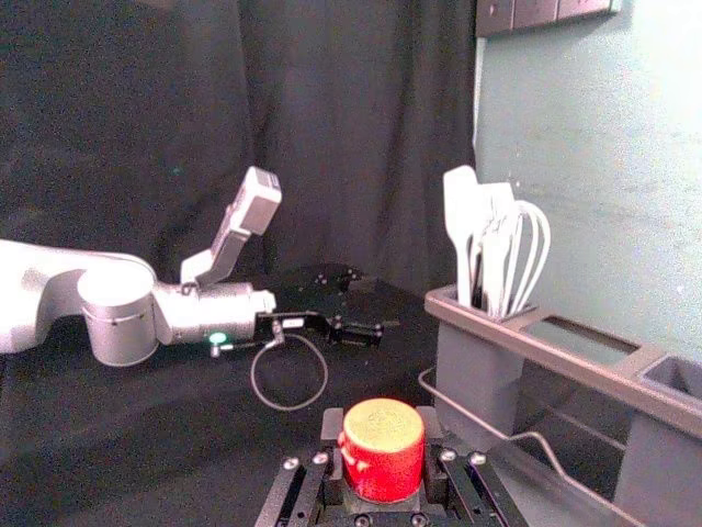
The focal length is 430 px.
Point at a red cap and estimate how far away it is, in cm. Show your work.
Pixel: (383, 449)
Edge pixels: (381, 399), (381, 502)
Size in pixels = 502 - 399 = 103 px
Real size ≈ 2.7 cm
Distance from the camera = focal length * real size / size in pixels = 430 * 2.7 / 103 = 11.3 cm
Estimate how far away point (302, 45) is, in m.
0.789
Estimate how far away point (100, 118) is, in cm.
68.1
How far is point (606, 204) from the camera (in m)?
0.774
